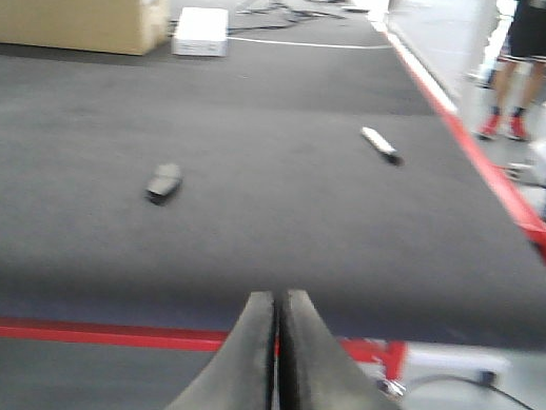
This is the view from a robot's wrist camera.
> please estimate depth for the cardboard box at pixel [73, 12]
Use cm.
Depth: 140.0 centimetres.
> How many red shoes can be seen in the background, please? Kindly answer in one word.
Two
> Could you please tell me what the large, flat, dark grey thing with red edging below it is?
It looks like a tabletop with a dark grey surface.
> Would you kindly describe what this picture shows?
A dark gripper points towards a grey surface with red edging, which holds two small objects, with a white box and a tan box at the far end and a person's legs in the background.
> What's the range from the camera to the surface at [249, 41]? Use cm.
It's about 169.5 centimetres away.
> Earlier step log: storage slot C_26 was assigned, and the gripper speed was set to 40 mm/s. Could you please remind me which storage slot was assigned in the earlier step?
The assigned storage slot was C_26.
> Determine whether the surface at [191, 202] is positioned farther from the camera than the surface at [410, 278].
yes
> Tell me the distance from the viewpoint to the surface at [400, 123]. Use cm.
103.9 centimetres, roughly.
